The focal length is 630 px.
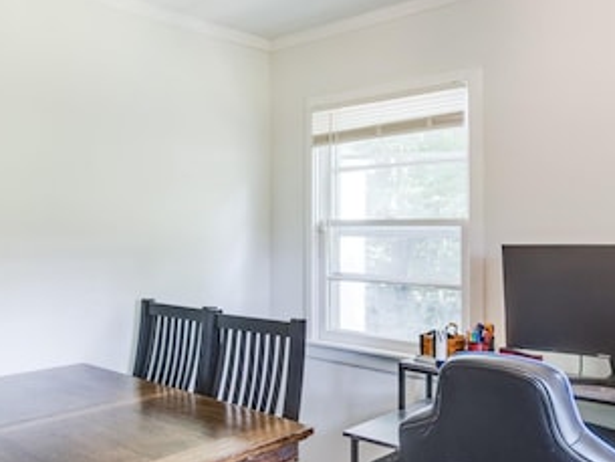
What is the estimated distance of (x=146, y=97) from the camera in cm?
285

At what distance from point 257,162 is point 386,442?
5.64ft

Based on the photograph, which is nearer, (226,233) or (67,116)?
(67,116)

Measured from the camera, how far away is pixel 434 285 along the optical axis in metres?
2.81

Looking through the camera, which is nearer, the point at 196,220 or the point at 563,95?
the point at 563,95

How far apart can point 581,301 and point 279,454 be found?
114cm

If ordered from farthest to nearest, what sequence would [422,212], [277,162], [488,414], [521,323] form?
[277,162], [422,212], [521,323], [488,414]

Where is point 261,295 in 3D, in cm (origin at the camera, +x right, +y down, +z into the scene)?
(-25, 34, 338)

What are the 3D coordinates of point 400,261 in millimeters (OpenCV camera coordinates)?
(426, 140, 2976)

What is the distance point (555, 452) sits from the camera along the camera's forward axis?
125 centimetres

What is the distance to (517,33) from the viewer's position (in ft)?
8.30

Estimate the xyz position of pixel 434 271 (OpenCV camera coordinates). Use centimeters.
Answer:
(56, 18, 283)

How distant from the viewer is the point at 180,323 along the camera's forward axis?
252 centimetres

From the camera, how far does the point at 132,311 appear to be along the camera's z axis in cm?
277

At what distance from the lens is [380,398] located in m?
2.90

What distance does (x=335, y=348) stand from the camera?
3070 millimetres

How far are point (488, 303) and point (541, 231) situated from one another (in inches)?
14.2

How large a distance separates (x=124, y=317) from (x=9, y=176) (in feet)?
2.54

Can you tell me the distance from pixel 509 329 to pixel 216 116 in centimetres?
173

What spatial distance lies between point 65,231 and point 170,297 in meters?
0.61

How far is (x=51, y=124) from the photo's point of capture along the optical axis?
2492 mm

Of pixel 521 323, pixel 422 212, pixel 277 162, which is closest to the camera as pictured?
pixel 521 323

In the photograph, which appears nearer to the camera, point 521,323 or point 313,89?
point 521,323
